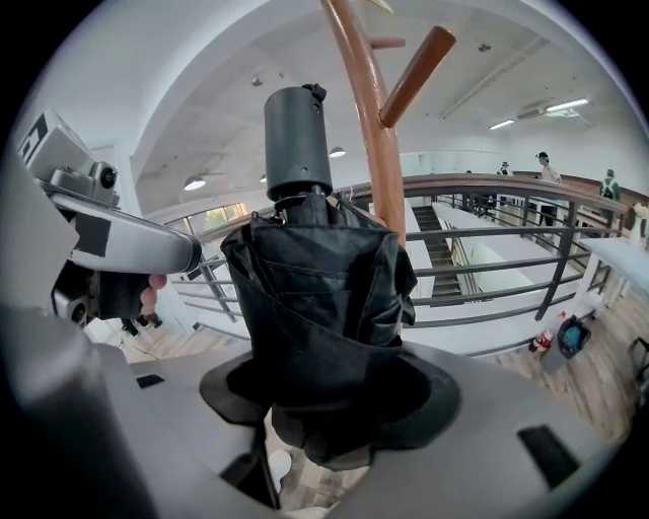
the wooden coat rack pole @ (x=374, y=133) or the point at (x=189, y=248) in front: point at (x=189, y=248)
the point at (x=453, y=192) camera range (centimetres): 49.2
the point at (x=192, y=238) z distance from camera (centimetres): 8.2
